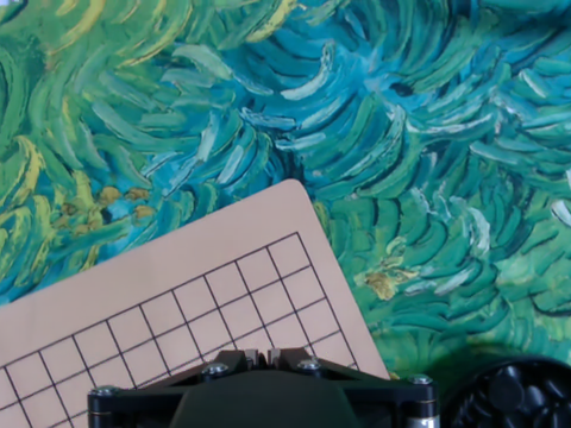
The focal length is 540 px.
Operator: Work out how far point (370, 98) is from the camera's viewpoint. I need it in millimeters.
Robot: 365 mm
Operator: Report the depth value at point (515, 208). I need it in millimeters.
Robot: 373 mm
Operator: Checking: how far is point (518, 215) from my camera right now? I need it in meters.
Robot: 0.373 m
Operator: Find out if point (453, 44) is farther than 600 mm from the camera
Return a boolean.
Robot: false
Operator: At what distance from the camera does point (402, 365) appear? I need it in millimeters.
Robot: 360 mm
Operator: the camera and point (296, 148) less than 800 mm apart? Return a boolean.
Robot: true
